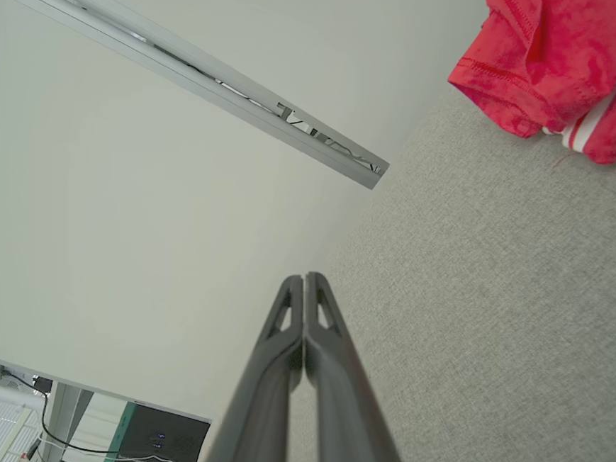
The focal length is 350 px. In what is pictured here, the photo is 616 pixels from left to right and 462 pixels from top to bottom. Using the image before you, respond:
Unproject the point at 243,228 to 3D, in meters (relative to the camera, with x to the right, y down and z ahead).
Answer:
(-0.150, -0.005, 0.805)

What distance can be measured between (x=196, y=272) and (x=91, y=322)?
0.355 m

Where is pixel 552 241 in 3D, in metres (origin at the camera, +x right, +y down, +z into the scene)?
(0.130, 0.006, 0.187)

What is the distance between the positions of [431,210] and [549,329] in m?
0.147

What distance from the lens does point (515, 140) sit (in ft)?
0.809

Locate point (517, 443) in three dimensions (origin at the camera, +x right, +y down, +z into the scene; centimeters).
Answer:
(9.9, 10.0, 15.8)

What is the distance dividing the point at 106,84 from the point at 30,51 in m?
0.136

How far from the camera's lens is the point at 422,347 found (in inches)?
9.21

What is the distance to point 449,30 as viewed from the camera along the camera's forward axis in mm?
625

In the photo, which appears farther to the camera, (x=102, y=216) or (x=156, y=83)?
(x=102, y=216)

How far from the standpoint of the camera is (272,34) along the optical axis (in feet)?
2.060

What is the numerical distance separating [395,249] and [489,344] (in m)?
0.137

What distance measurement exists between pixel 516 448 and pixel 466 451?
2.8 centimetres

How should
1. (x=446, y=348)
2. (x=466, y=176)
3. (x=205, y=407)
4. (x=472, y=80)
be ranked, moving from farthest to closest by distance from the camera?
(x=205, y=407)
(x=466, y=176)
(x=472, y=80)
(x=446, y=348)

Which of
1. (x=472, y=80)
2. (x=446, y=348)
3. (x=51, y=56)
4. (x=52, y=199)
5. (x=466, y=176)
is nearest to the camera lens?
(x=446, y=348)

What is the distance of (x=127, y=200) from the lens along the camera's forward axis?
76.4 cm

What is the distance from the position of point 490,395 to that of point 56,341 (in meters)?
1.143

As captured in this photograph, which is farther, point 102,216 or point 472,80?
point 102,216

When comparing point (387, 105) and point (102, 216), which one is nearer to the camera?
point (387, 105)

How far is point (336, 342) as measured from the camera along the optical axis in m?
0.077

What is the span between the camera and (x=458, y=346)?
0.686 ft

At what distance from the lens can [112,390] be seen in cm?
105.8

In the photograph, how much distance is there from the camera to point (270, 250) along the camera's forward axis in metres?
0.835
